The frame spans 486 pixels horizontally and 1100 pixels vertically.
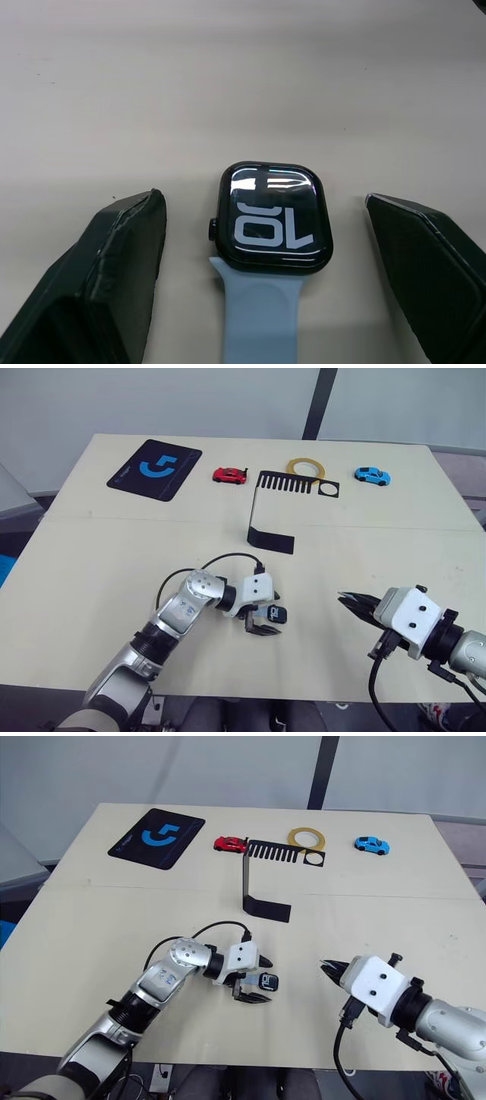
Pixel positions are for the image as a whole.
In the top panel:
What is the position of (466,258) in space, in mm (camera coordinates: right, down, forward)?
(46, 16, 61)

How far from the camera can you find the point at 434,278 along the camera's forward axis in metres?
0.067

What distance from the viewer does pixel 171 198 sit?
0.343ft

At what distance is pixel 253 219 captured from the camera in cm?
9.2

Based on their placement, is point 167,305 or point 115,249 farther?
point 167,305

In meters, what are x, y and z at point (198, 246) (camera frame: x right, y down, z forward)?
(-0.014, 0.021, 0.097)

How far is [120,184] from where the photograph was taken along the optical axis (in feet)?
0.352

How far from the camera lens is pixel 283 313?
0.084 meters

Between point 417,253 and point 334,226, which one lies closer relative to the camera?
point 417,253

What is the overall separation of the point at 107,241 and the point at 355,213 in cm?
8.2

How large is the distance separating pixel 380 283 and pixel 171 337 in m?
0.066

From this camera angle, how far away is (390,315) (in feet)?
0.295

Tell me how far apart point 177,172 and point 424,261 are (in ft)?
0.265

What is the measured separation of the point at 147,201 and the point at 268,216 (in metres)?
0.036

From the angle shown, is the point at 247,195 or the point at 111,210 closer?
the point at 111,210

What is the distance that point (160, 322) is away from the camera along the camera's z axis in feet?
0.278

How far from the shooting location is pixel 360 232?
0.104 meters
